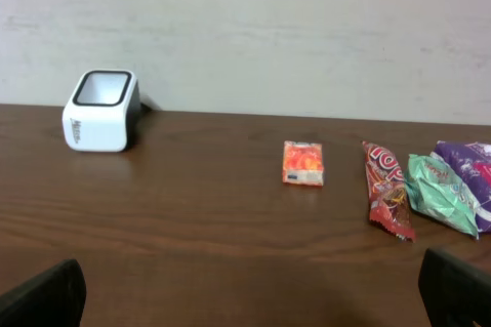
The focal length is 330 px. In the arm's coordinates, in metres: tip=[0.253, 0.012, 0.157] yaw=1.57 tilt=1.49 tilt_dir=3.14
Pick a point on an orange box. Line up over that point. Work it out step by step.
Orange box: pixel (303, 158)
Where the gripper would land: below the image
Error right in the image ≈ 0.077 m
Error up in the image ≈ 0.318 m
Image right, in the arm's axes = (cos(yaw), sin(yaw)) = (cos(1.57), sin(1.57)) = (0.001, 1.000)
Image up, in the arm's axes = (-sin(yaw), cos(yaw)) = (-1.000, 0.001)
Move = error right * image right + error up * image up = 0.077 * (0.001, 1.000) + 0.318 * (-1.000, 0.001) = (-0.318, 0.077) m
Target = tip + move = (0.253, 0.012) + (-0.318, 0.077) = (-0.065, 0.089) m
Distance to move = sqrt((-0.318)^2 + 0.077^2) = 0.327 m
Lined up to begin with (within 0.02 m)? 0.327 >= 0.02, so no
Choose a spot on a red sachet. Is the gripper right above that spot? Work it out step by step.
Red sachet: pixel (387, 196)
Where the gripper would land: below the image
Error right in the image ≈ 0.163 m
Error up in the image ≈ 0.246 m
Image right, in the arm's axes = (cos(yaw), sin(yaw)) = (cos(1.57), sin(1.57)) = (0.001, 1.000)
Image up, in the arm's axes = (-sin(yaw), cos(yaw)) = (-1.000, 0.001)
Move = error right * image right + error up * image up = 0.163 * (0.001, 1.000) + 0.246 * (-1.000, 0.001) = (-0.246, 0.163) m
Target = tip + move = (0.253, 0.012) + (-0.246, 0.163) = (0.007, 0.175) m
Distance to move = sqrt((-0.246)^2 + 0.163^2) = 0.295 m
Lined up (within 0.02 m)? 0.295 >= 0.02, so no
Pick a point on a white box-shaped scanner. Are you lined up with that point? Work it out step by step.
White box-shaped scanner: pixel (103, 107)
Where the gripper would land: below the image
Error right in the image ≈ -0.196 m
Error up in the image ≈ 0.368 m
Image right, in the arm's axes = (cos(yaw), sin(yaw)) = (cos(1.57), sin(1.57)) = (0.001, 1.000)
Image up, in the arm's axes = (-sin(yaw), cos(yaw)) = (-1.000, 0.001)
Move = error right * image right + error up * image up = -0.196 * (0.001, 1.000) + 0.368 * (-1.000, 0.001) = (-0.368, -0.196) m
Target = tip + move = (0.253, 0.012) + (-0.368, -0.196) = (-0.115, -0.184) m
Distance to move = sqrt((-0.368)^2 + (-0.196)^2) = 0.417 m
Lined up (within 0.02 m)? 0.417 >= 0.02, so no
